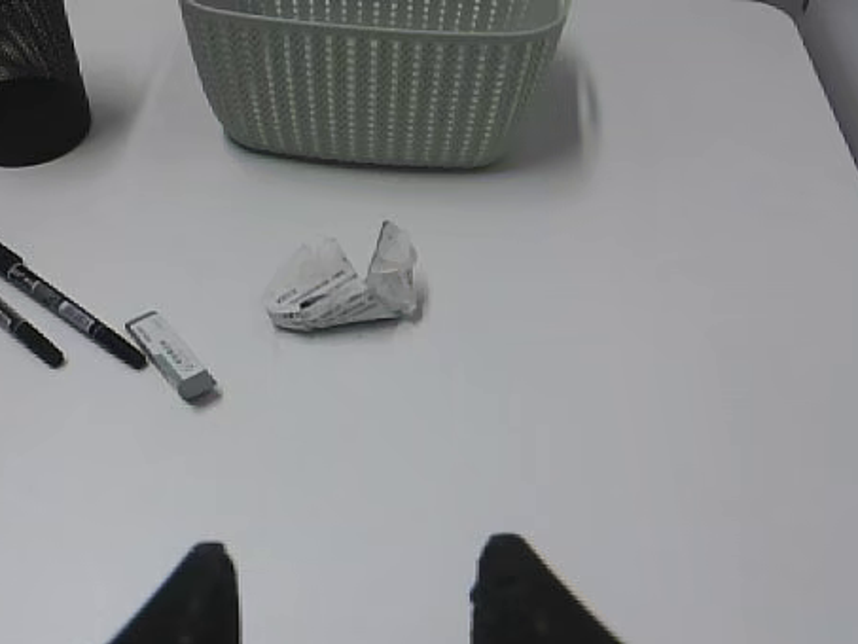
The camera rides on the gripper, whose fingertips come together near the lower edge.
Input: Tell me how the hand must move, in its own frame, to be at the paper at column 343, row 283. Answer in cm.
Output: 0.3 cm to the left; 4.7 cm down; 31.8 cm forward
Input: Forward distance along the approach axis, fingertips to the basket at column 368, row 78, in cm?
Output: approx. 38.7 cm
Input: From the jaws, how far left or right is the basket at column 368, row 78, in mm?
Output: 10 mm to the right
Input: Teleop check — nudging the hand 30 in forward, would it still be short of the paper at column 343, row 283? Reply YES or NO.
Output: NO
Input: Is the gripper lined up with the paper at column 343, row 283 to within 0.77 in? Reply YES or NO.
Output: NO
